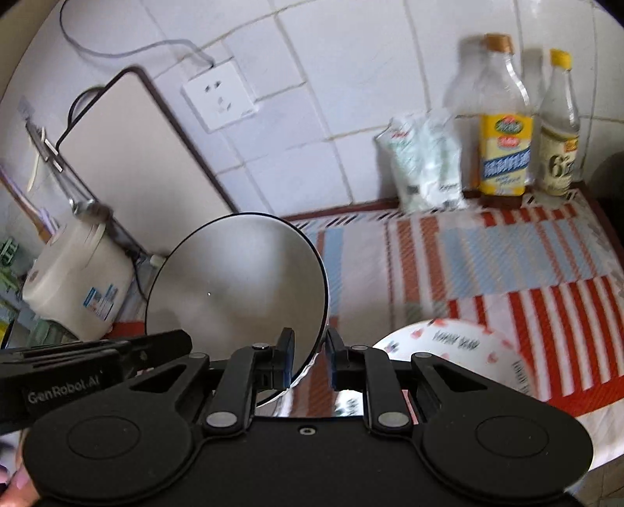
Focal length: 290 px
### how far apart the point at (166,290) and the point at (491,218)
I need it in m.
About 0.421 m.

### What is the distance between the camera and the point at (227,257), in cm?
Maybe 17.4 cm.

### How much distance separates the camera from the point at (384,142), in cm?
It's 37.1 cm away.

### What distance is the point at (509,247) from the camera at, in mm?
Its depth is about 327 mm.

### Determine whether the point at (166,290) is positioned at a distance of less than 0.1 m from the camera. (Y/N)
N

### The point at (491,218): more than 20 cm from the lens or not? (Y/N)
Y

